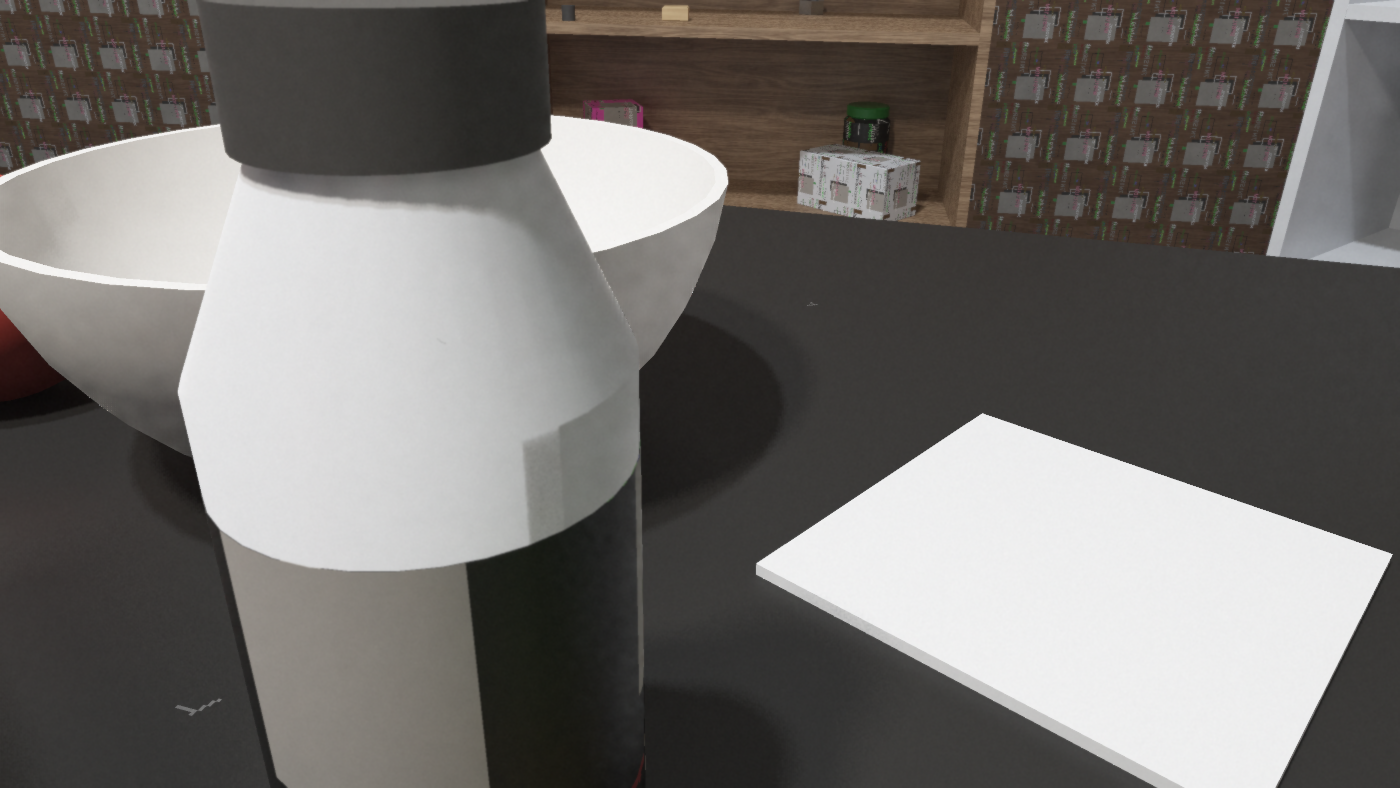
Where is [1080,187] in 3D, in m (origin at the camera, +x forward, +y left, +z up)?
(3.149, -1.204, 0.653)

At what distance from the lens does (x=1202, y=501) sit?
0.229 meters

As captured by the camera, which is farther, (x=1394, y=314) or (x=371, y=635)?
(x=1394, y=314)

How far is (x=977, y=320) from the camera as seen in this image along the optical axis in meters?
0.339

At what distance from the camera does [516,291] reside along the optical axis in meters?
0.089

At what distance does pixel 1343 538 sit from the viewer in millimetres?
216

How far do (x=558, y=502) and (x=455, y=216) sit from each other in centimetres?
2.8

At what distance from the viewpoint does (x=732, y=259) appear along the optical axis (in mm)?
396

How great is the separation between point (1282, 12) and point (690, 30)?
2.489m

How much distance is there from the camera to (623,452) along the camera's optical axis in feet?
0.336

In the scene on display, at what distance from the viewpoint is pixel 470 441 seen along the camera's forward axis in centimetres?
8.7

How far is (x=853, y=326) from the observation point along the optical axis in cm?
33.2

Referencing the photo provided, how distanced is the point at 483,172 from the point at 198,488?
7.10 inches

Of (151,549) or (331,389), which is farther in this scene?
(151,549)

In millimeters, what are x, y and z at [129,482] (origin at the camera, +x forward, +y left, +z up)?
(236, 135, -21)

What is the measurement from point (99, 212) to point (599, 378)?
22.0cm

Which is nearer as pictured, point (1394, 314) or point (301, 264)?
point (301, 264)
